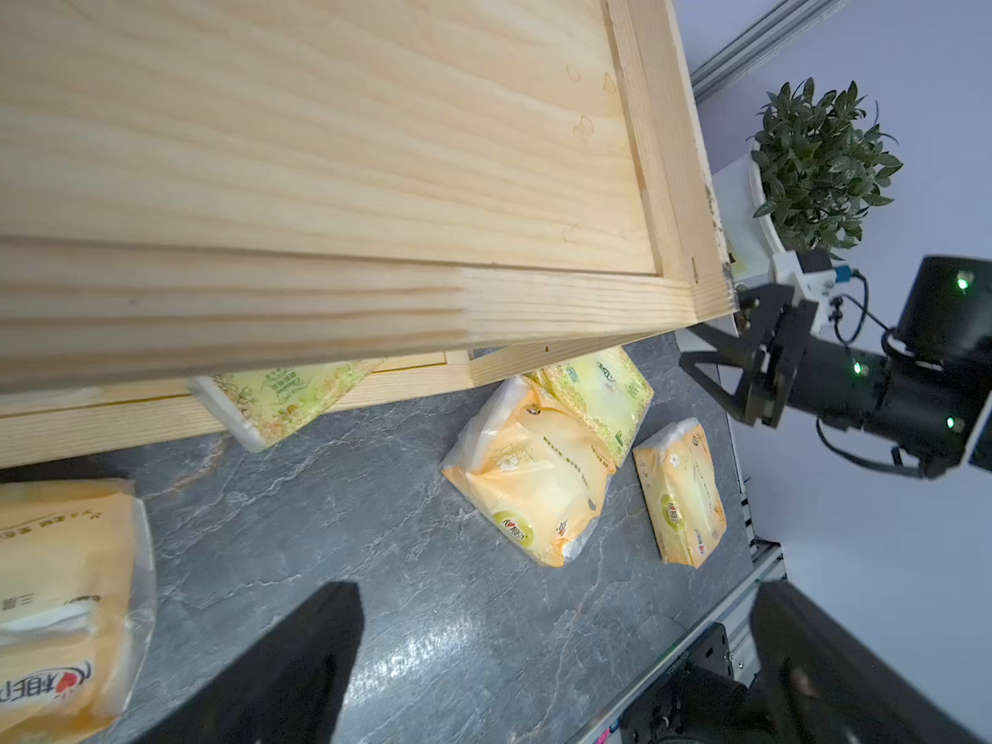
Operator: Fingertips: closer than 20 cm to the pale yellow-green pack at (674,460)? Answer yes or no.
Robot: No
Operator: How far from the tips of my gripper is the yellow-green tissue pack at (599,383)? Answer in cm. Leave out the unit.
Robot: 30.0
